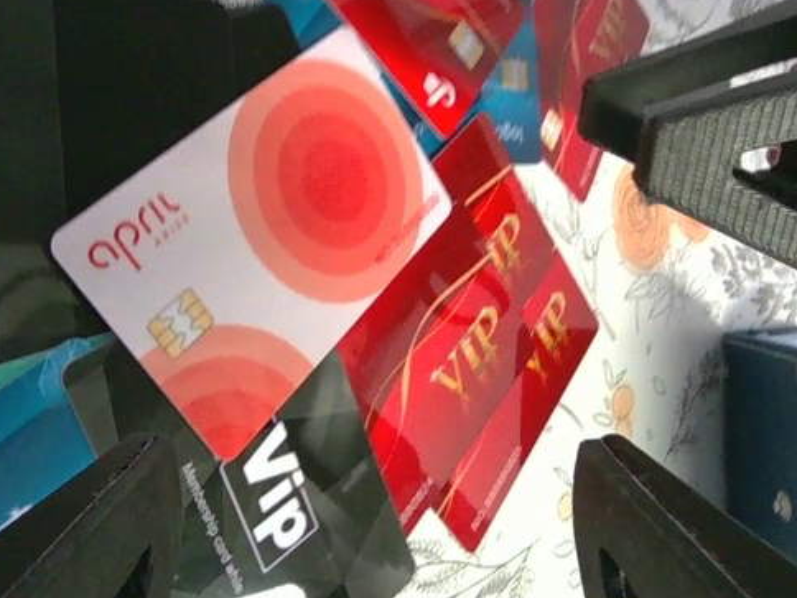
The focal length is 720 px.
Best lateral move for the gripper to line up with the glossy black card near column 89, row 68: left.
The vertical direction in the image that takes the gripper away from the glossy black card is down.
